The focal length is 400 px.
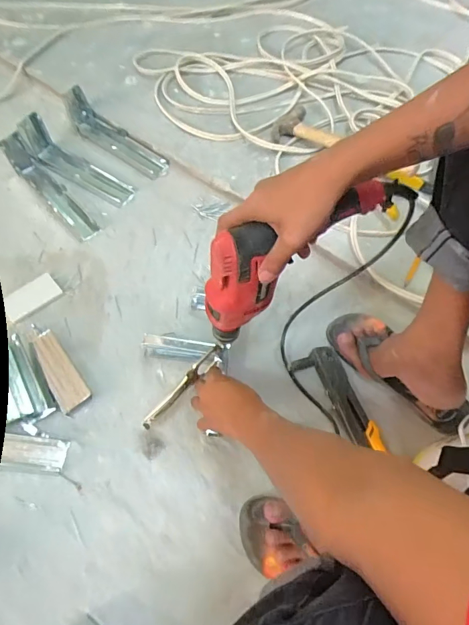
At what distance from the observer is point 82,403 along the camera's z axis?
622mm

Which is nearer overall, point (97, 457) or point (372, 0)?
point (97, 457)

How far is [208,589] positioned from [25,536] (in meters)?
0.264

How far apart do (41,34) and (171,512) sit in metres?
1.069

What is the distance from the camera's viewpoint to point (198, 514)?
22.56 inches

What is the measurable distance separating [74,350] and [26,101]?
619 millimetres

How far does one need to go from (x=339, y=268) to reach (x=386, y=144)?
408 millimetres

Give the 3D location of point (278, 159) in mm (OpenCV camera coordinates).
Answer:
(91, -318, 828)

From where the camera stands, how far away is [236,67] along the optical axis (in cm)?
94.3

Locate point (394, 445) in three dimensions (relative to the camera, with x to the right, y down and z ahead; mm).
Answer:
(264, 221, 656)

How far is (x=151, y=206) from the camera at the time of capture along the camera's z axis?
80.8 centimetres

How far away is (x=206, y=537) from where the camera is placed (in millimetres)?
560

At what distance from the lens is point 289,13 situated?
1105 millimetres

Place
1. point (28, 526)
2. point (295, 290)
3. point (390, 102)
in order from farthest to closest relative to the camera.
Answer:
point (390, 102) → point (295, 290) → point (28, 526)

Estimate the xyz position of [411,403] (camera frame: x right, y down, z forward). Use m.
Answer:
(0.283, 0.145, 0.635)

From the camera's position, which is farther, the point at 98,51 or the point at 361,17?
the point at 361,17

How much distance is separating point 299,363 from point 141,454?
0.290m

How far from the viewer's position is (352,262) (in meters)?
0.737

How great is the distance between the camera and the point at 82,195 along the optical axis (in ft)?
2.646

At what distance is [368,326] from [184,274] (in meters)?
0.349

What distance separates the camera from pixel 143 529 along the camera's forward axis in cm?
56.5

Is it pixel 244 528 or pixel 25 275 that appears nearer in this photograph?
pixel 244 528

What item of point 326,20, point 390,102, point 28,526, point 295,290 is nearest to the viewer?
point 28,526
